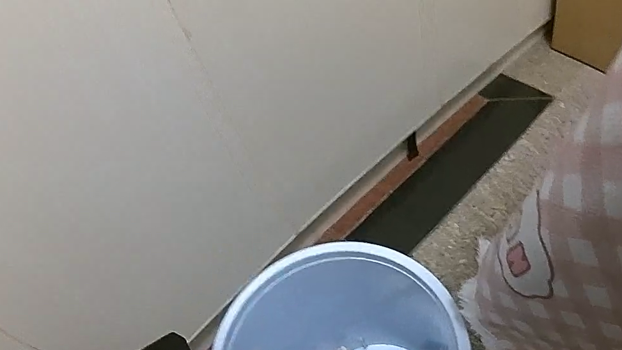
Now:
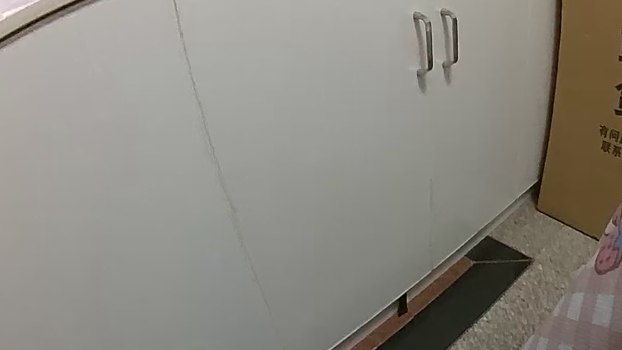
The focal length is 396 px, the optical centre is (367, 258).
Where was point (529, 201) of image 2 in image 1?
[542, 40]
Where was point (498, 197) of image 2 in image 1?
[509, 29]
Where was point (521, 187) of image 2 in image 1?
[532, 24]
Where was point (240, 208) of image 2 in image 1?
[195, 33]
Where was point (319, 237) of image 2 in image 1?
[301, 62]
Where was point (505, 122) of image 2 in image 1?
out of view
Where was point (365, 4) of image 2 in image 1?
out of view
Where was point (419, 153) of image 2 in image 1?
out of view
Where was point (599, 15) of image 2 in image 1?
out of view
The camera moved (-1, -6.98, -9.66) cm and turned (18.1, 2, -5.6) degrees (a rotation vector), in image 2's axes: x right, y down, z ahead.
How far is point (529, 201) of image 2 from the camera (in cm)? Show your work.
Match in image 1: (542, 40)
Lens distortion: too large to triangulate
Depth by eye ≈ 116.4 cm
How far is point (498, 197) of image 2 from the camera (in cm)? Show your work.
Match in image 1: (509, 29)
Lens distortion: too large to triangulate
Depth by eye ≈ 96.5 cm
